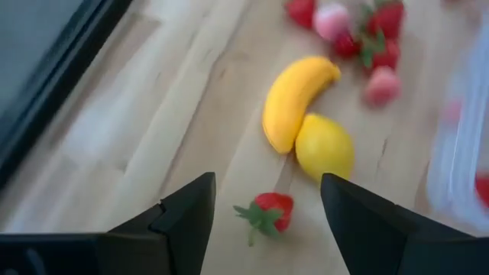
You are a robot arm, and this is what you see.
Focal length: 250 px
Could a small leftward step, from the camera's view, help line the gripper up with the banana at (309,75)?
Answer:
no
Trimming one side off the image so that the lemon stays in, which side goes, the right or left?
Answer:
left
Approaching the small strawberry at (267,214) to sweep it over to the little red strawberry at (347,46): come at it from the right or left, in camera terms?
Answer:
left
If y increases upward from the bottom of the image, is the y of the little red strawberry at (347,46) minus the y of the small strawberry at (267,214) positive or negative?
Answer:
positive
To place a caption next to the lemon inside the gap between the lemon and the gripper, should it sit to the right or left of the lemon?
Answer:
left
